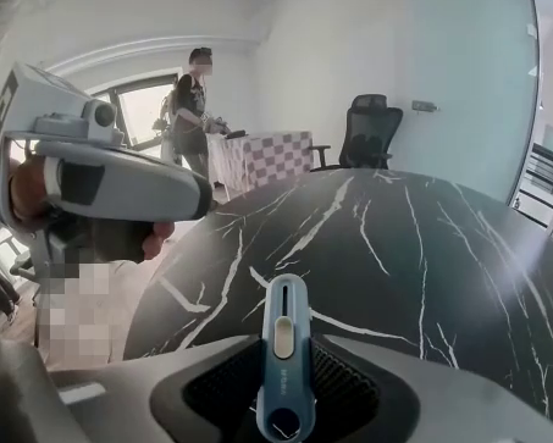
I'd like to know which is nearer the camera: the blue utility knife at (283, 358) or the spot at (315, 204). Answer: blue utility knife at (283, 358)
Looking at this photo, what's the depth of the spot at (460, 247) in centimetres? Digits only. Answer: 19.4
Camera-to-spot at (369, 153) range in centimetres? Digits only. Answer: 150.2
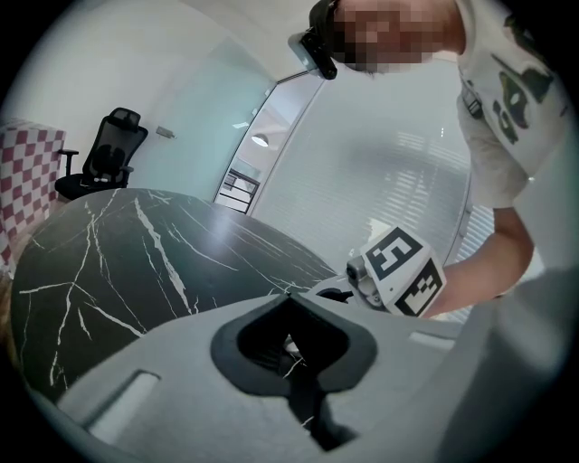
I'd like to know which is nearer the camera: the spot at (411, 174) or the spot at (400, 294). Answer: spot at (400, 294)
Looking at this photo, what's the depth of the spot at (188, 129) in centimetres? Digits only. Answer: 106.3
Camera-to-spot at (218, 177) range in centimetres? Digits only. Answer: 155.3
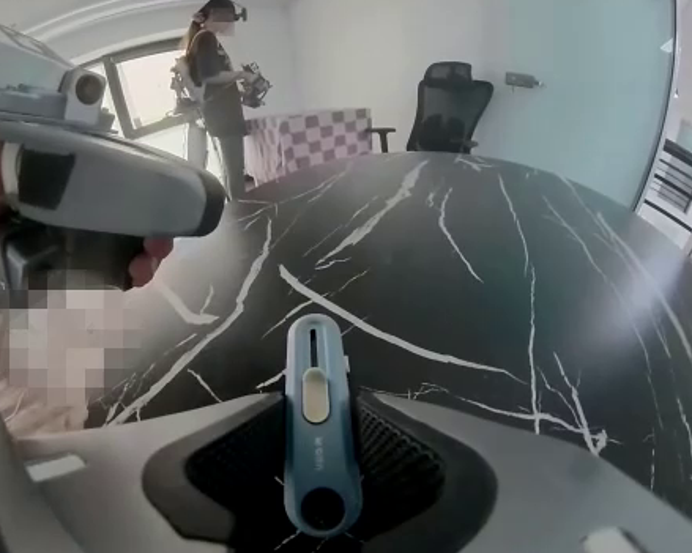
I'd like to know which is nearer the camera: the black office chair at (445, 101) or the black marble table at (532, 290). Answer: black marble table
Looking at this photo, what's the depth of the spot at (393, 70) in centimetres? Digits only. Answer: 156.5
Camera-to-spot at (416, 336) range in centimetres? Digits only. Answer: 14.2
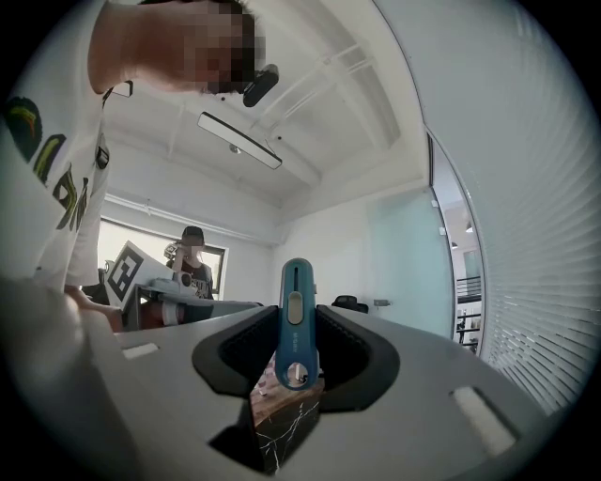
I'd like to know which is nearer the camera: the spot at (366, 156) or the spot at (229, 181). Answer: spot at (366, 156)
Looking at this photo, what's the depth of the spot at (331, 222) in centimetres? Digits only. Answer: 236.2
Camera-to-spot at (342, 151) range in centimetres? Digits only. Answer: 234.1
